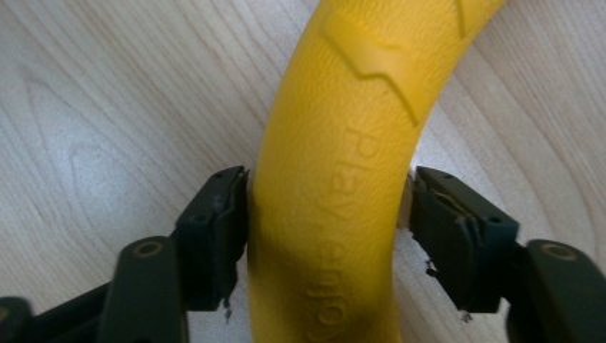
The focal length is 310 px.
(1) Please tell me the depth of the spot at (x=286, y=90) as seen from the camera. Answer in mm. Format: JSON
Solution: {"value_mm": 76}
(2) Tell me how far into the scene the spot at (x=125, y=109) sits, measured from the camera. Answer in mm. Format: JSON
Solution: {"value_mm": 107}
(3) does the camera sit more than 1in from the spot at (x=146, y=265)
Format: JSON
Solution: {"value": true}
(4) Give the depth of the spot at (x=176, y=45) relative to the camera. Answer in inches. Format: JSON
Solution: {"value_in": 4.2}
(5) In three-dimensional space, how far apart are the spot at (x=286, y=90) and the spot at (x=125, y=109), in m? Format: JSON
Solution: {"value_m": 0.065}
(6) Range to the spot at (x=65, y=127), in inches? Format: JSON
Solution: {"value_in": 4.2}
